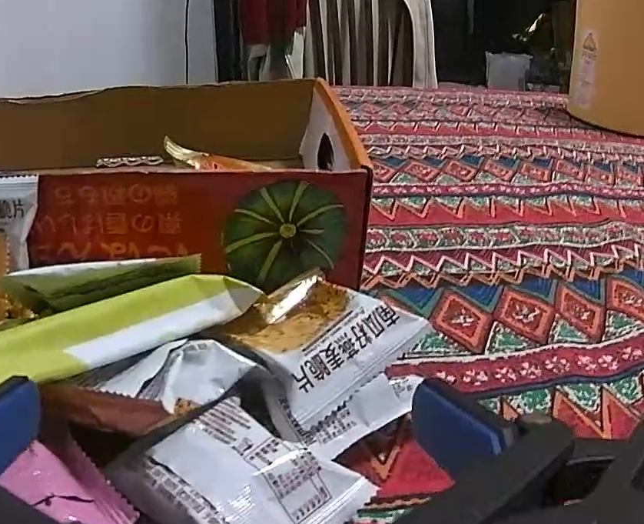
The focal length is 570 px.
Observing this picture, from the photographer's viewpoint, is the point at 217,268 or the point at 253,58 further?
the point at 253,58

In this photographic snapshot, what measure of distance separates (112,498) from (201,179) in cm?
14.1

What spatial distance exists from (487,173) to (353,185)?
244mm

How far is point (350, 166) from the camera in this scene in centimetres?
28.4

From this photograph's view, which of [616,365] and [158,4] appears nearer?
[616,365]

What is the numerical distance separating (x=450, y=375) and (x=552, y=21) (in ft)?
13.161

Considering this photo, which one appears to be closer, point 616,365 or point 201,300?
point 201,300

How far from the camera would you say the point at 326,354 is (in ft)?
0.675

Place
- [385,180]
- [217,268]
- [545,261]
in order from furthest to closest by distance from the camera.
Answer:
[385,180] → [545,261] → [217,268]

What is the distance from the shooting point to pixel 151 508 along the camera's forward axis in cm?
15.4

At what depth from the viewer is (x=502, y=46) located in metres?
3.532

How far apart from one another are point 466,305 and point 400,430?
0.099 metres

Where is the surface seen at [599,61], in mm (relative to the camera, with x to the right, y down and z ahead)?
(341, -231, 598)

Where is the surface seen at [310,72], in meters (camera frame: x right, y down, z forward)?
(-0.025, -0.558, 1.634)

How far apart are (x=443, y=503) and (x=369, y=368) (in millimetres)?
138

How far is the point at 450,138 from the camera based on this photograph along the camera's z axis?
21.62 inches

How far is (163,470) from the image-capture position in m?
0.157

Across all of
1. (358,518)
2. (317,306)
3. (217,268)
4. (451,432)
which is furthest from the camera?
(217,268)

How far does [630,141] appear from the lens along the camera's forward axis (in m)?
0.589

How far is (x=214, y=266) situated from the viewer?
0.266 metres

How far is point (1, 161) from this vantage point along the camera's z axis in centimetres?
44.7

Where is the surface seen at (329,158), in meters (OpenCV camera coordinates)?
(0.005, -0.067, 0.371)

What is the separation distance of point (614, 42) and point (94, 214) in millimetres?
609
